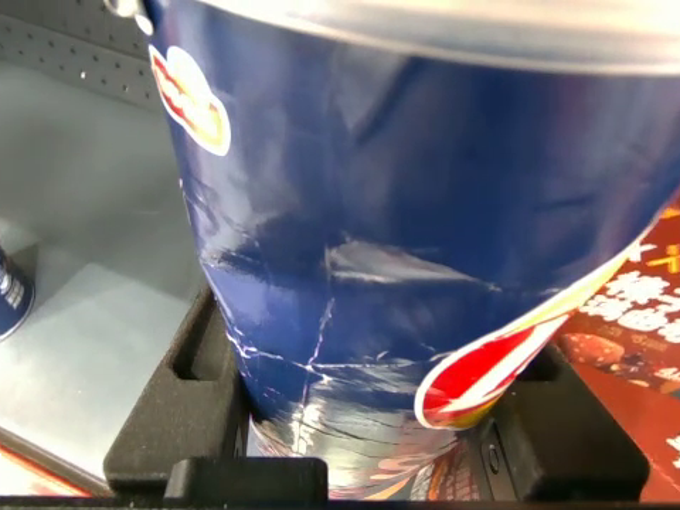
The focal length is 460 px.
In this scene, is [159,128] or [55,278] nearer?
[55,278]

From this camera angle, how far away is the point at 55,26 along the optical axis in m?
0.402

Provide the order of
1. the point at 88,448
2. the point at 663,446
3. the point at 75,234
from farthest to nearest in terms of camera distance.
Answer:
the point at 75,234
the point at 88,448
the point at 663,446

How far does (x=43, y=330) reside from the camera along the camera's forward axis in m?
0.300

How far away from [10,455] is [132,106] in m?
0.316

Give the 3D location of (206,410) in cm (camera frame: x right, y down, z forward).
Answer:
(-2.2, 2.6, 7.6)

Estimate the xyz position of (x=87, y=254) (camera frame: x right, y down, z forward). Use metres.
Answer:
(-0.189, -0.001, 0.339)

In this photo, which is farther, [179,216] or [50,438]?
[179,216]

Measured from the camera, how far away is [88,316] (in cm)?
31.0

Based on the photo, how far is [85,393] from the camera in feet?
0.918

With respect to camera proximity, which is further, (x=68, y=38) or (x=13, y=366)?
(x=68, y=38)

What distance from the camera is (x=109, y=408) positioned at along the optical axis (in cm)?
27.6

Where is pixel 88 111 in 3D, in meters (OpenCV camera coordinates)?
(-0.241, -0.138, 0.433)

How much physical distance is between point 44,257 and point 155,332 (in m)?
0.109

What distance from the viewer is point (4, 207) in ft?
1.170

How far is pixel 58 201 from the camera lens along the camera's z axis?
36.5 centimetres

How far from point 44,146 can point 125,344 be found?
8.68 inches

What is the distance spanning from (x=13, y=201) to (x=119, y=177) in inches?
3.27

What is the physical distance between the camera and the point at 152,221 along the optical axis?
363 mm

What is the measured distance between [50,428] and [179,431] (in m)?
0.253

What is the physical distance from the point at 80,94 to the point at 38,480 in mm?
356

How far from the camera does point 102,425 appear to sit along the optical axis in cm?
26.9

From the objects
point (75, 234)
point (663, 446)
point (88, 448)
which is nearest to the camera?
point (663, 446)
